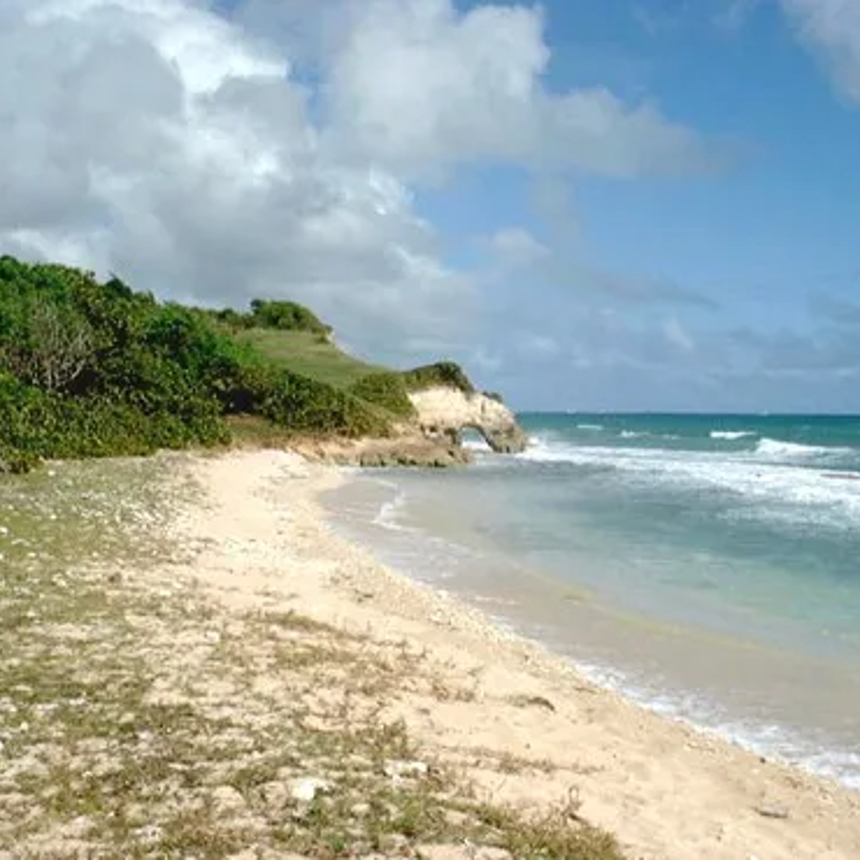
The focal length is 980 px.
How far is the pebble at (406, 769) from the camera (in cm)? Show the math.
Edges: (383, 769), (429, 768)
True size ≈ 31.7 cm
Size in pixels = √((429 - 383)² + (769 - 768)²) = 46 px
Distance from the camera = focal length · true size / size in pixels = 980 · 31.7 / 46 = 675.3 cm
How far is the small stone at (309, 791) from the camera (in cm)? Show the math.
Edges: (287, 791), (330, 786)
True size ≈ 27.3 cm
Size in pixels = √((330 - 287)² + (791 - 786)²) = 43 px
Distance from the camera = focal length · true size / size in pixels = 980 · 27.3 / 43 = 622.2 cm
